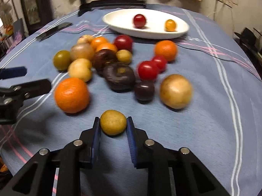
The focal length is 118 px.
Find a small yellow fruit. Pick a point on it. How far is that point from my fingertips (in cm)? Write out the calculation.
Where the fingertips would meet: pixel (115, 123), depth ≈ 12.9 cm
Small yellow fruit: pixel (113, 125), depth ≈ 10.9 cm
Ahead = object depth - fingertip depth = 10.9 - 12.9 = -2.0 cm
Right of the fingertips ≈ -0.2 cm
Down from the fingertips ≈ -0.4 cm
Straight-line distance = √(ahead² + right² + down²) = √((-2.0)² + (-0.2)² + (-0.4)²) = 2.0 cm
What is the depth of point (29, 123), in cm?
13.6
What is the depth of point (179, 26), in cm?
28.5
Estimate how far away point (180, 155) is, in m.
0.062
